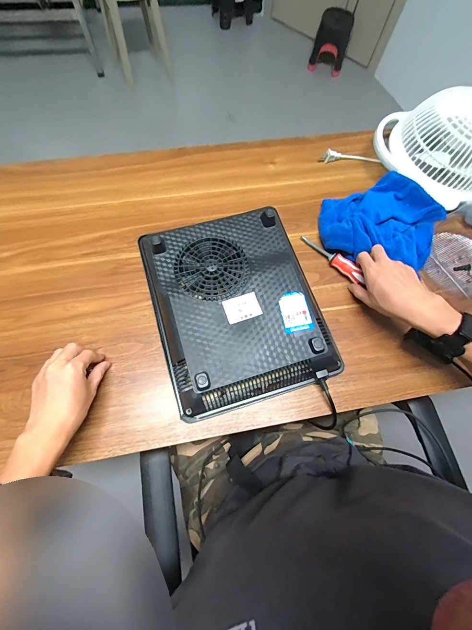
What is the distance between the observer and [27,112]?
2.020 metres

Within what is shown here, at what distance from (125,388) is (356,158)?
67.2 centimetres

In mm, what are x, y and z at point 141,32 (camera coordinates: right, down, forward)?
(-595, -1779, 1859)

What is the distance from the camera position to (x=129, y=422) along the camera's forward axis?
0.459m

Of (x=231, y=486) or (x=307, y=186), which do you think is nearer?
(x=231, y=486)

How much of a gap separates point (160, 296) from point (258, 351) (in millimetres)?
185

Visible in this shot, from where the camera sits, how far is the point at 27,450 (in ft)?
1.138

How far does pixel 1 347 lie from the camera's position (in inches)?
19.57

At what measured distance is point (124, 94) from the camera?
2005mm

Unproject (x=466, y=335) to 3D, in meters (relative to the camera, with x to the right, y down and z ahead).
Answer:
(0.302, 0.027, 0.385)

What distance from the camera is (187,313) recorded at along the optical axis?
1.518 ft

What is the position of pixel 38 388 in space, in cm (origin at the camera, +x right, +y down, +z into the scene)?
(-26.2, 9.7, 38.9)

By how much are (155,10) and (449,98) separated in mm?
1863

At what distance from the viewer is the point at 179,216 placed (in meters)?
0.591

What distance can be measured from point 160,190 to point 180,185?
42 mm

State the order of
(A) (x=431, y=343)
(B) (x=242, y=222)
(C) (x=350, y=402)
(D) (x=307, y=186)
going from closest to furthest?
(A) (x=431, y=343)
(C) (x=350, y=402)
(B) (x=242, y=222)
(D) (x=307, y=186)

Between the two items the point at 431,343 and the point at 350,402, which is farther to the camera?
the point at 350,402

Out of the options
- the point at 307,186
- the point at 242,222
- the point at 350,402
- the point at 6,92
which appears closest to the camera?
the point at 350,402

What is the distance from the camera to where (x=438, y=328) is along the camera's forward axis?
1.332 feet

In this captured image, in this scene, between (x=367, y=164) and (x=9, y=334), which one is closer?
(x=9, y=334)

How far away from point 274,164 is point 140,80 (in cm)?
197.6

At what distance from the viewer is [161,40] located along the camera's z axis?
1762 mm

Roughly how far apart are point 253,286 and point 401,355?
0.943 feet
